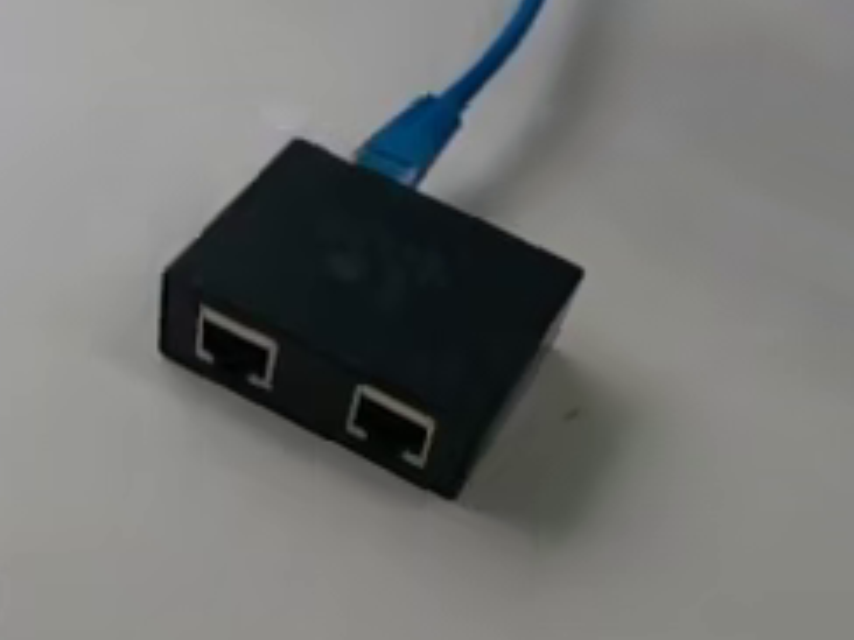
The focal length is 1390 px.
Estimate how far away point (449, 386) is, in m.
0.207
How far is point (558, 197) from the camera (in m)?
0.262
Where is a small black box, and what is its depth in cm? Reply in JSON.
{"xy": [358, 306], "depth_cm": 21.4}
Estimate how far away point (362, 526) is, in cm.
20.9
